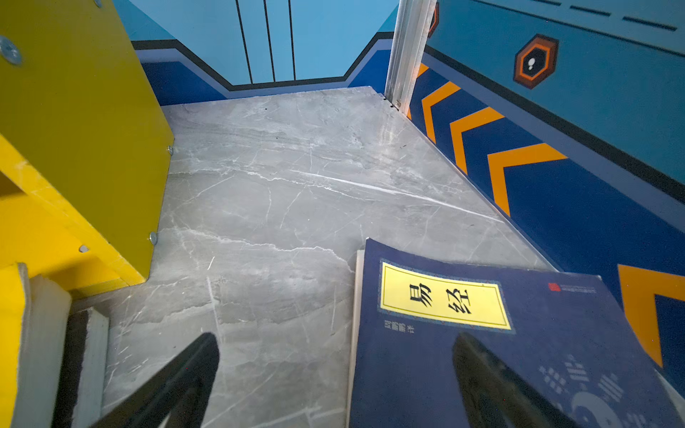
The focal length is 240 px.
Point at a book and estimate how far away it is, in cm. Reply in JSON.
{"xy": [481, 346], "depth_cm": 8.0}
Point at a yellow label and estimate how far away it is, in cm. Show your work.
Location: (417, 295)
Edges: (381, 285), (504, 309)
Size in the image = √((504 - 381)² + (309 - 285)²) = 125 px
True size ≈ 8.9 cm
Distance = focal length × true size / size in the image = 240 × 8.9 / 125 = 17.1 cm
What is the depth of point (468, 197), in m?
0.26
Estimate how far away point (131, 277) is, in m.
0.18
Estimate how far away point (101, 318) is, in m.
0.16
